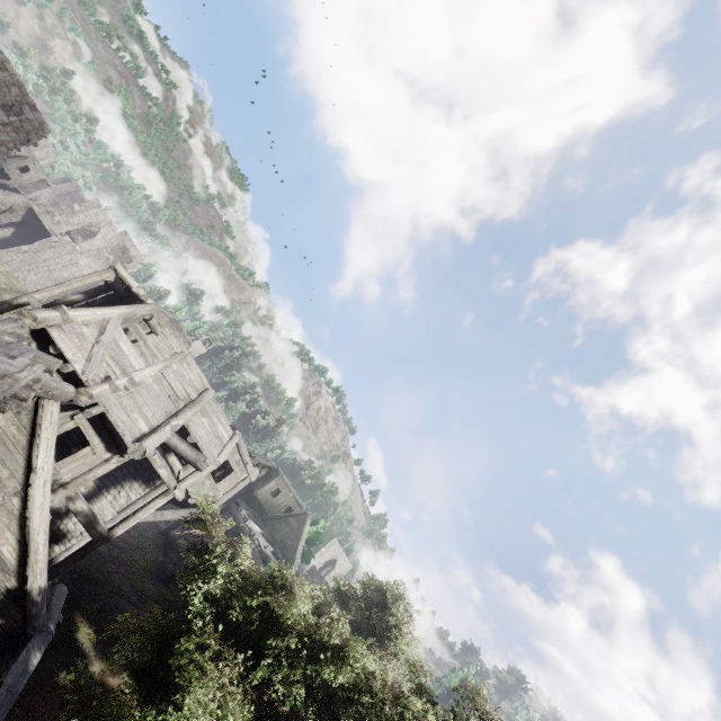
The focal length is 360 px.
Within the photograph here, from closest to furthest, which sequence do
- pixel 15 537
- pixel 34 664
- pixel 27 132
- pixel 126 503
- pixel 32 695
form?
pixel 34 664, pixel 15 537, pixel 32 695, pixel 126 503, pixel 27 132

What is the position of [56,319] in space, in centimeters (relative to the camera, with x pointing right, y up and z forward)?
(-901, 122, 1070)

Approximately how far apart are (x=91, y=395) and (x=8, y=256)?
35951 millimetres

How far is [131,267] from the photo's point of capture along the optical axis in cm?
7844

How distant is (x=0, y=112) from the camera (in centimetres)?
1892

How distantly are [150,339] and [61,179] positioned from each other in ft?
280

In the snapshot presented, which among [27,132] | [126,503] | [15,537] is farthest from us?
[27,132]

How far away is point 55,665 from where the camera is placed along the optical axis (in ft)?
39.5

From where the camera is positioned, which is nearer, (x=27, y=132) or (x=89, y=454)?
(x=89, y=454)

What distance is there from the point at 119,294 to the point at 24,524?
14083mm

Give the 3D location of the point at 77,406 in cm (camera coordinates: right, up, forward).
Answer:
(-857, -138, 1090)

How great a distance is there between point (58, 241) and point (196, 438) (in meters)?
34.6

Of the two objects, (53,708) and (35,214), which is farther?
(35,214)

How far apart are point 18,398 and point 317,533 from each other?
3992 centimetres

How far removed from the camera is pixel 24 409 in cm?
789

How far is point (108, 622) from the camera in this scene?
48.7 ft

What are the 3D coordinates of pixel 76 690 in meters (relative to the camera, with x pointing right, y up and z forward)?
(-4.70, -5.45, 5.96)

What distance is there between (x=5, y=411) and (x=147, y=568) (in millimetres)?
21086

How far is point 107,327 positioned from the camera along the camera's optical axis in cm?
1245

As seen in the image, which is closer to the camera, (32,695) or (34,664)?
(34,664)

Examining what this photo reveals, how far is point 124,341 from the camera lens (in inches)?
522

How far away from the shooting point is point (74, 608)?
47.3 ft

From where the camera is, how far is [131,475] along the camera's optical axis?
1555cm
